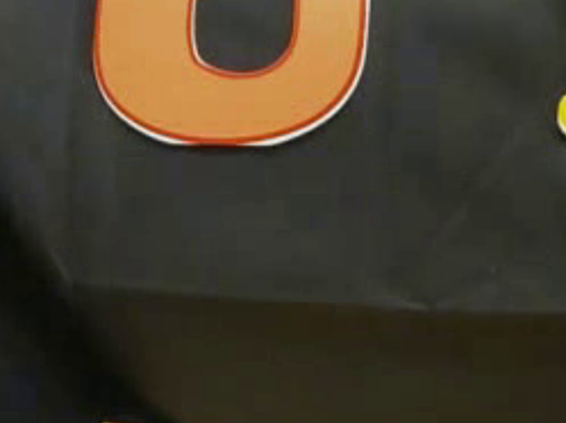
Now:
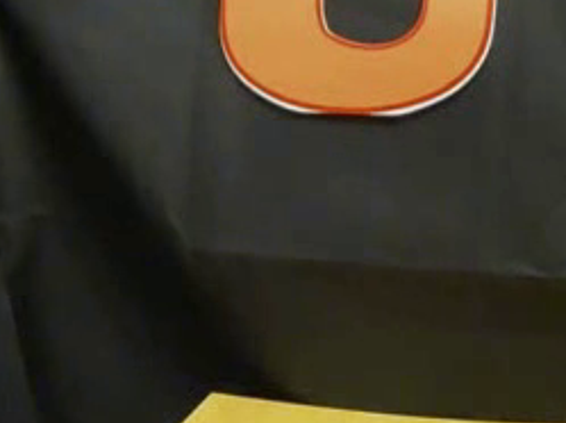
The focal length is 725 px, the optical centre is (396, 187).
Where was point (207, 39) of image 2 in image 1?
[83, 70]
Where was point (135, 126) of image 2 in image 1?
[14, 158]
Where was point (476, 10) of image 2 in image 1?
[348, 33]
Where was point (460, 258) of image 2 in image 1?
[334, 289]
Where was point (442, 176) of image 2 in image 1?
[313, 206]
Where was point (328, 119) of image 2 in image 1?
[200, 150]
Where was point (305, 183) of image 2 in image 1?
[178, 214]
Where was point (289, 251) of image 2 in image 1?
[165, 284]
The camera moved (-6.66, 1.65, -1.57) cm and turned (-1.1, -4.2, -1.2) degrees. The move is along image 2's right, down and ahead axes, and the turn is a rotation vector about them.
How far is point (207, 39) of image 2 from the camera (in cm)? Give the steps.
Same point in image 1: (83, 70)
Lens distortion: too large to triangulate
Depth by eye ≈ 67.3 cm
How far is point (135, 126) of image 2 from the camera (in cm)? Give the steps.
Same point in image 1: (14, 158)
Lens distortion: too large to triangulate
Depth by eye ≈ 67.3 cm
